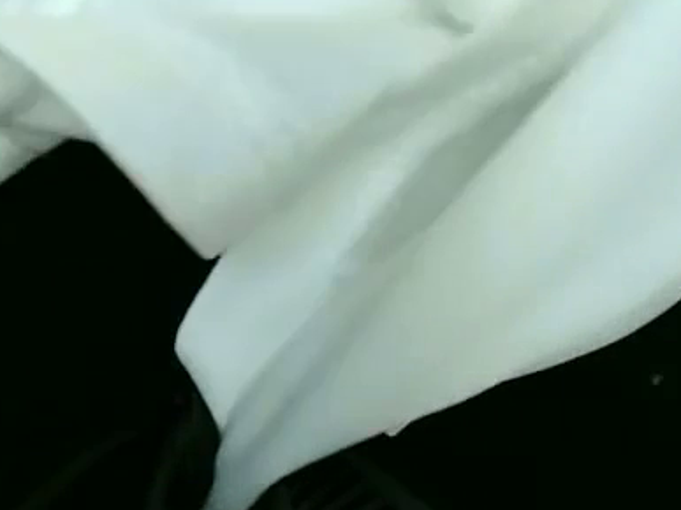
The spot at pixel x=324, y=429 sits 15 centimeters from the camera.
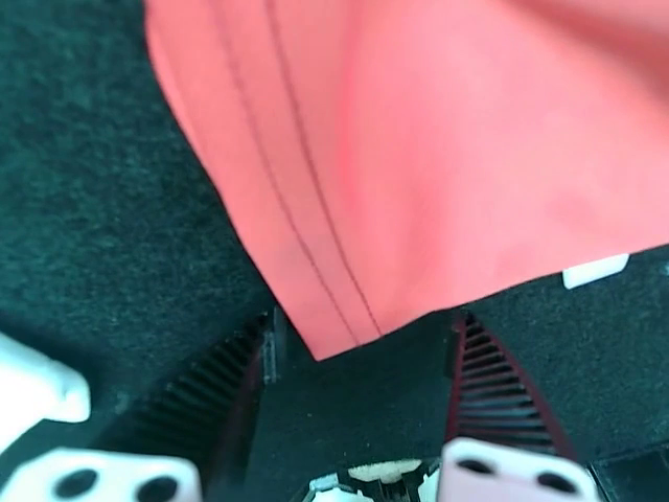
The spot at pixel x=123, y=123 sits 9 centimeters from the camera.
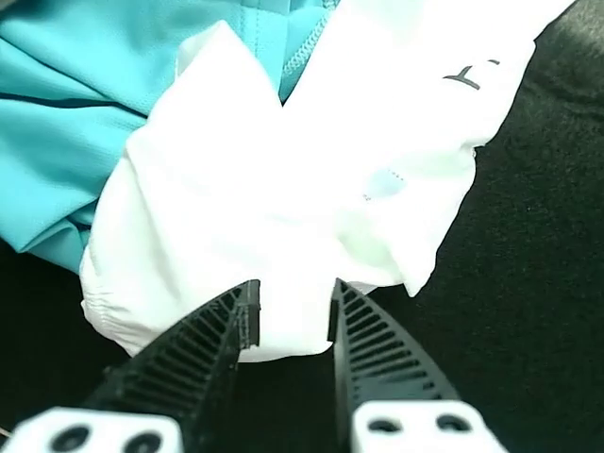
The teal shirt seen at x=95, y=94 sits 18 centimeters from the camera.
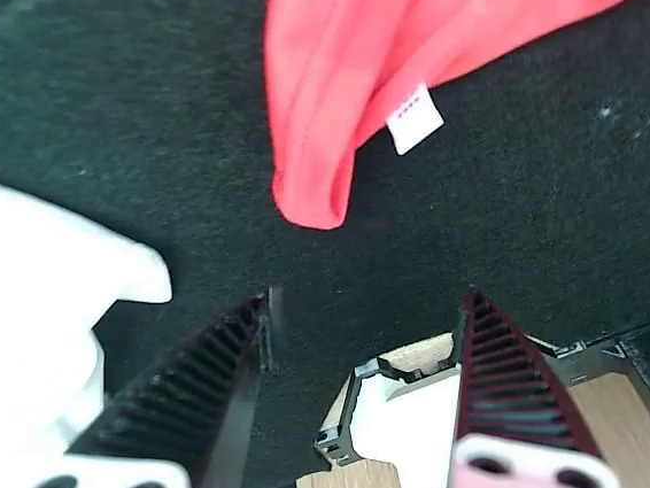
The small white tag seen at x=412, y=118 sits 17 centimeters from the camera.
